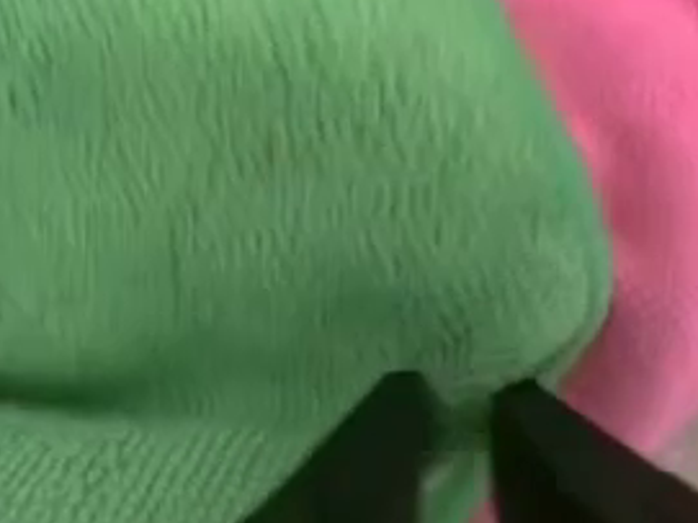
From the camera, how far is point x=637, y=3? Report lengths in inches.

4.3 in

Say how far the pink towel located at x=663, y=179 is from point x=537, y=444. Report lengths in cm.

4.4 cm

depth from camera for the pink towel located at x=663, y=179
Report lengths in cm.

10.7 cm

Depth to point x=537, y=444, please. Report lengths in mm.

82 mm

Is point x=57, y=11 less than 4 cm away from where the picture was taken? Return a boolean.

false

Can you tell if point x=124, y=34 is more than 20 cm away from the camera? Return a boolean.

false

